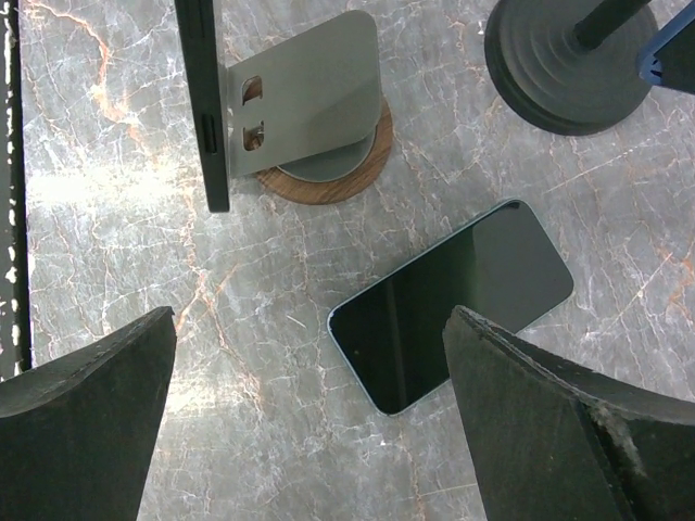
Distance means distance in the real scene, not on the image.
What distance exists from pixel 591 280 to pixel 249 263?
213 mm

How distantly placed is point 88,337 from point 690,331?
1.208 ft

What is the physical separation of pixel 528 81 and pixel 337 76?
13.5 centimetres

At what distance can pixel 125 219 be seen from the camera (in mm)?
264

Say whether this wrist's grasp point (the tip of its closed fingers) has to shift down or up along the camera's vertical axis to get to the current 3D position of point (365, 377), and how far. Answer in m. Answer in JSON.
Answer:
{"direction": "down", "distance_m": 0.049}

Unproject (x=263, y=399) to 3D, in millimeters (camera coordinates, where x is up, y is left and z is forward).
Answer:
(-80, 49, 266)

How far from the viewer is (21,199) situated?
0.841ft

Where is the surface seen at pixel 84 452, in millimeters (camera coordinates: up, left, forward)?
(-37, 51, 86)

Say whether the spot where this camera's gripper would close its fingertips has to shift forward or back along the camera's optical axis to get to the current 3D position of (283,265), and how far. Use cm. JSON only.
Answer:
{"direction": "forward", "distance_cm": 12.7}

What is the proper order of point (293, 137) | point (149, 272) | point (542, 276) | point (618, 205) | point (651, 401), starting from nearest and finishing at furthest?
point (651, 401) → point (293, 137) → point (149, 272) → point (542, 276) → point (618, 205)

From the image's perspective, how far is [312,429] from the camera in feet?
0.881

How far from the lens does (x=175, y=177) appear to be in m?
0.271

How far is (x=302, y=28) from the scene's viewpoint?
0.961ft

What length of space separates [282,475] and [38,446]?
0.213 m

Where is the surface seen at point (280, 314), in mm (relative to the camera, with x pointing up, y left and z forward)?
(-31, 39, 272)

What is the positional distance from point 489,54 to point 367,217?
13.3 cm

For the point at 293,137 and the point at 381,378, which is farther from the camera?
the point at 381,378

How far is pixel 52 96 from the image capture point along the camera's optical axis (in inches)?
10.42

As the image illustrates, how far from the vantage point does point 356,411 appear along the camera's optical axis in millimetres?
274

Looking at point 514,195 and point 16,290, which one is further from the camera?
point 514,195

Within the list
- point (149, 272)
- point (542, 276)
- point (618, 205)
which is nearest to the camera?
point (149, 272)

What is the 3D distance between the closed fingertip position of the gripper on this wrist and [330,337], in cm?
13.0

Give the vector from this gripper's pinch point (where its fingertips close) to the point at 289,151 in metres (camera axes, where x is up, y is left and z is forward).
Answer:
(0.074, 0.018, 0.092)

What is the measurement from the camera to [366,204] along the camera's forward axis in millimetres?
287

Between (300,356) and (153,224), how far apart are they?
0.115 meters

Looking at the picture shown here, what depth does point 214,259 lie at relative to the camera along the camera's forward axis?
10.62 inches

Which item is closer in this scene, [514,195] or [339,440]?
[339,440]
